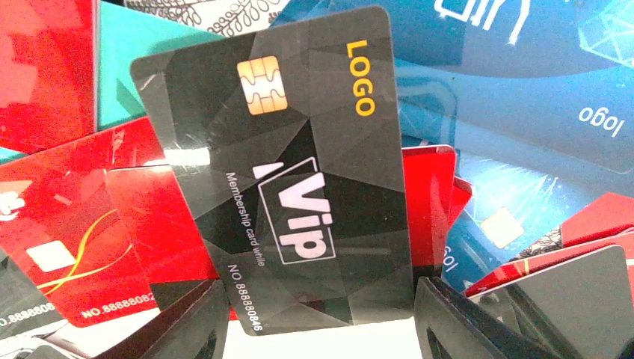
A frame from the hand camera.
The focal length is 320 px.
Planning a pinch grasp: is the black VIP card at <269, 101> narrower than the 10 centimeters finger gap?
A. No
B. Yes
B.
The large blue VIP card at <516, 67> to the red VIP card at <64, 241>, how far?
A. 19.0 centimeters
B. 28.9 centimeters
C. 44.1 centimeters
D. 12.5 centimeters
D.
